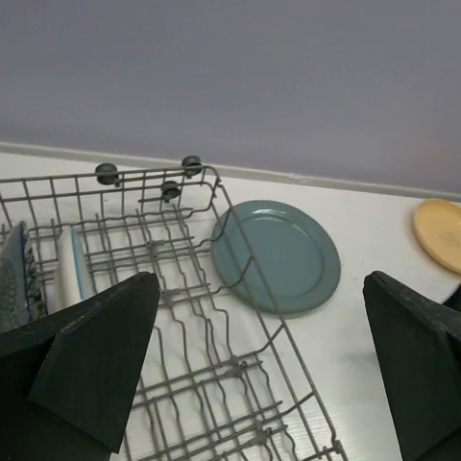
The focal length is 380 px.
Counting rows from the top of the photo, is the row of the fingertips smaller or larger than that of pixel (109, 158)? Larger
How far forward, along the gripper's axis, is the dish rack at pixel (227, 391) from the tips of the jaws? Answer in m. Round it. 0.06 meters
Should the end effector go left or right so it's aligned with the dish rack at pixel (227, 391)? Left
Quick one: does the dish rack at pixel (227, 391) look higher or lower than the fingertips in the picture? Lower
